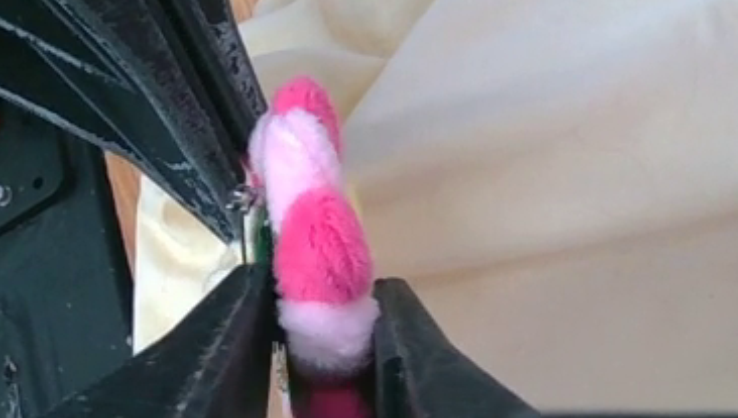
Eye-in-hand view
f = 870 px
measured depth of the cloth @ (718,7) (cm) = 23.5
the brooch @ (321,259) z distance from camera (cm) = 11.4
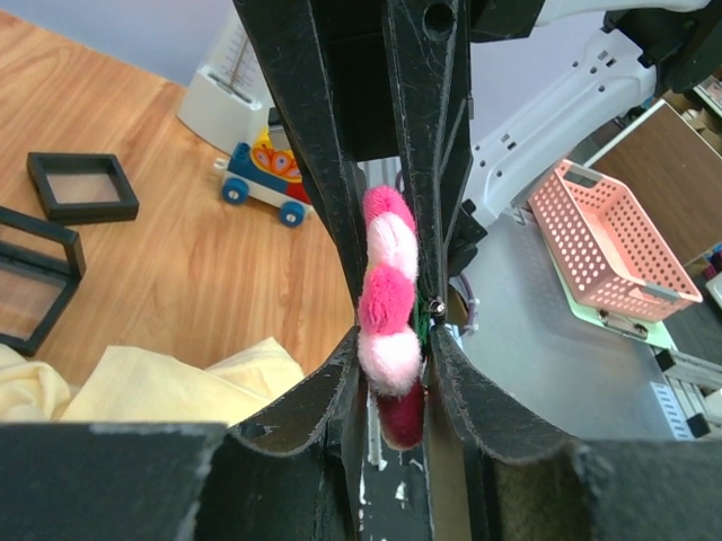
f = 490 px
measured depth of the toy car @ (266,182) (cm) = 53.0
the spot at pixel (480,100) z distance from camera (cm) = 72.1
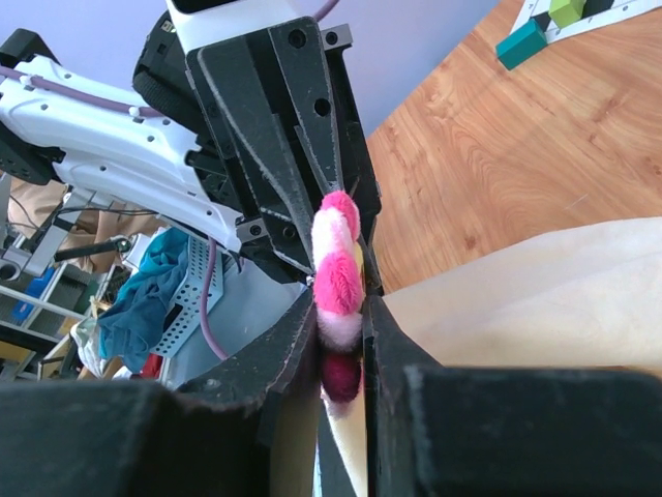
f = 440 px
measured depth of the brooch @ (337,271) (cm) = 11.6
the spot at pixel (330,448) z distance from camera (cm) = 43.7
